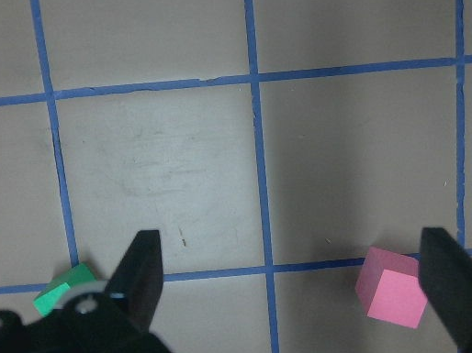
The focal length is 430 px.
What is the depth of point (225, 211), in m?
0.53
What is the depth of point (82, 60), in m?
0.50
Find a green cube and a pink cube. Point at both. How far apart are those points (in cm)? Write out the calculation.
Green cube: pixel (61, 289), depth ≈ 50.2 cm
Pink cube: pixel (391, 287), depth ≈ 48.5 cm
Offset across the image ≈ 38.1 cm
Depth offset = 50.2 - 48.5 = 1.7 cm
Total distance = √(offset across the image² + depth offset²) = √(38.1² + 1.7²) = 38.1 cm
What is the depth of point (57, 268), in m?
0.54
